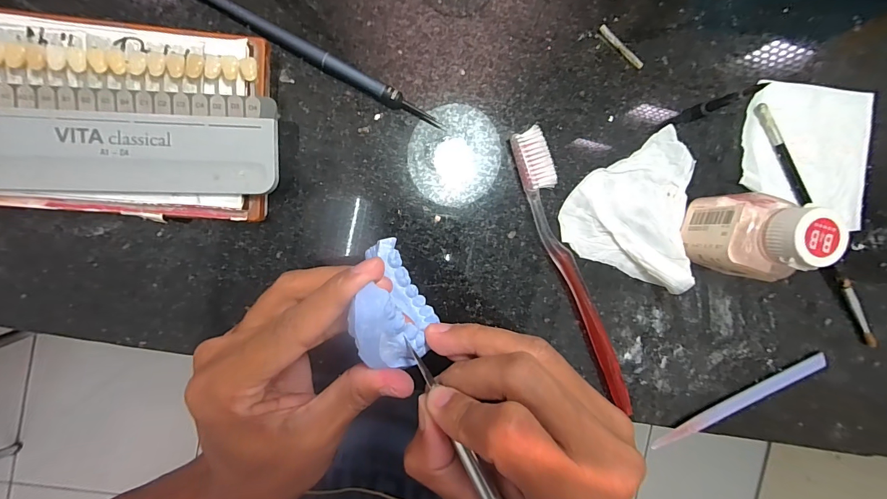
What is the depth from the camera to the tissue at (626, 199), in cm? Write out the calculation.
Edge pixels: (670, 124), (670, 293)
True size across the line of sight ≈ 10.4 cm
Apparent size = 293 - 124 = 169 px
Focal length ≈ 380 px
Distance = focal length × true size / apparent size = 380 × 10.4 / 169 = 23.4 cm
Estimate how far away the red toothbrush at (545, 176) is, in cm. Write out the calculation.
Edge pixels: (526, 129), (617, 407)
True size across the line of sight ≈ 18.1 cm
Apparent size = √((617 - 526)² + (407 - 129)²) = 293 px
Distance = focal length × true size / apparent size = 380 × 18.1 / 293 = 23.5 cm
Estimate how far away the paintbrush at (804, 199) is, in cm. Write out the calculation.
Edge pixels: (758, 103), (874, 347)
True size across the line of sight ≈ 18.1 cm
Apparent size = √((874 - 758)² + (347 - 103)²) = 270 px
Distance = focal length × true size / apparent size = 380 × 18.1 / 270 = 25.5 cm
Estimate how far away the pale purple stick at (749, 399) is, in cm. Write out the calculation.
Edge pixels: (650, 446), (825, 357)
True size across the line of sight ≈ 13.2 cm
Apparent size = √((825 - 650)² + (446 - 357)²) = 196 px
Distance = focal length × true size / apparent size = 380 × 13.2 / 196 = 25.6 cm
